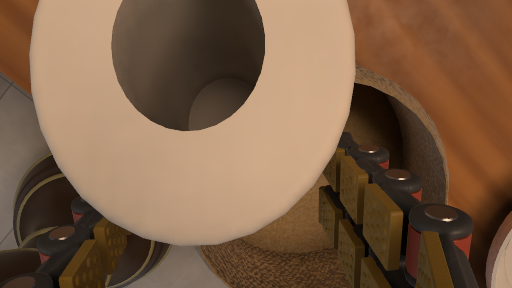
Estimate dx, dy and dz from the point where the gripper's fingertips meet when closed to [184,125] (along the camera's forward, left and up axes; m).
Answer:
(0.021, 0.024, 0.032)

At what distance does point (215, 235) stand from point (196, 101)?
0.378ft

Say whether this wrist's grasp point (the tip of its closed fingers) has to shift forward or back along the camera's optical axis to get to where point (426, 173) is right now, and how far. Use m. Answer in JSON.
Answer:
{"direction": "forward", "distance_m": 0.298}

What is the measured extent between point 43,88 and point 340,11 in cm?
7.9

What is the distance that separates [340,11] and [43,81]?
0.258 ft

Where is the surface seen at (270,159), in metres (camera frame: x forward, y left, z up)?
(0.097, -0.004, -0.004)

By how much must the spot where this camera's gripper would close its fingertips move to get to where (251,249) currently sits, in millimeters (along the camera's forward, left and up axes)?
(380, -3, -120)

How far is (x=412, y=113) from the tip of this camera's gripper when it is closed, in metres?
0.34

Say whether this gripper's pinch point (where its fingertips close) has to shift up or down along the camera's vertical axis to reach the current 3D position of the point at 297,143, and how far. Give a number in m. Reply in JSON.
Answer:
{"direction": "up", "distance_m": 0.023}

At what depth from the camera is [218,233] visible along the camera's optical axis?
95 mm

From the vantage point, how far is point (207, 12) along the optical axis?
137 millimetres

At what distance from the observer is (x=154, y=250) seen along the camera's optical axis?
1.33m

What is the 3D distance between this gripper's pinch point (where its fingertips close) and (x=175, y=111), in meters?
0.04

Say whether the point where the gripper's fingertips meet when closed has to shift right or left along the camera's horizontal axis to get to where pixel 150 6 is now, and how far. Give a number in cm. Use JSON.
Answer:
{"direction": "left", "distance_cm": 2.2}

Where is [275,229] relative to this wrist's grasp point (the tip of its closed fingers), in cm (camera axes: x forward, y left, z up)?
(39.2, -3.7, -9.6)

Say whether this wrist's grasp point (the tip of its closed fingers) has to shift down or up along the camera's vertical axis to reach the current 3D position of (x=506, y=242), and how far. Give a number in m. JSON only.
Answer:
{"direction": "down", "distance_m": 0.103}

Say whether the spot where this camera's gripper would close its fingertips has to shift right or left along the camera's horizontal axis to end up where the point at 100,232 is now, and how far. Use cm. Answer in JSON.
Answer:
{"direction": "left", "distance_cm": 4.1}

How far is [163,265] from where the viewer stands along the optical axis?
1580 millimetres

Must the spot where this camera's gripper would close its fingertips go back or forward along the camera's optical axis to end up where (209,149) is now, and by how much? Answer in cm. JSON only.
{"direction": "back", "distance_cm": 6.8}

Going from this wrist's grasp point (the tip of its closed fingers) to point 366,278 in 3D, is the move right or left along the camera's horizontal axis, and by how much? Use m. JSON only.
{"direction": "right", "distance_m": 0.044}
